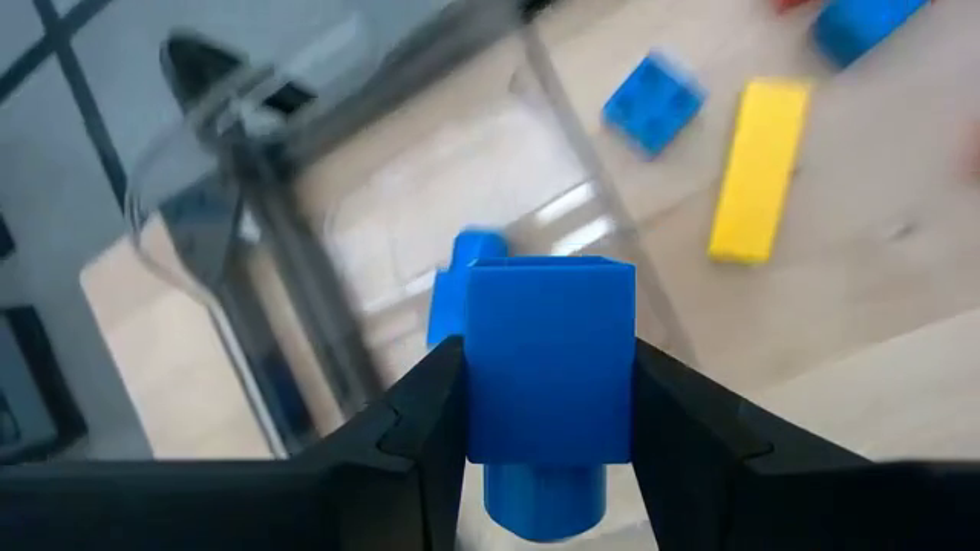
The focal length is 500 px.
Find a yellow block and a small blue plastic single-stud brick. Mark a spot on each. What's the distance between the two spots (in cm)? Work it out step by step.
Yellow block: at (774, 98), depth: about 20.5 cm
Small blue plastic single-stud brick: at (654, 104), depth: about 21.4 cm
Offset in the image plane: about 4.7 cm
Depth offset = 21.4 - 20.5 = 0.9 cm
Distance = sqrt(offset in the image plane^2 + depth offset^2) = sqrt(4.7^2 + 0.9^2) = 4.8 cm
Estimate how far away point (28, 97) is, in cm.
151.0
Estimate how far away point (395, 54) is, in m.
0.246
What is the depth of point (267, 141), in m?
0.268
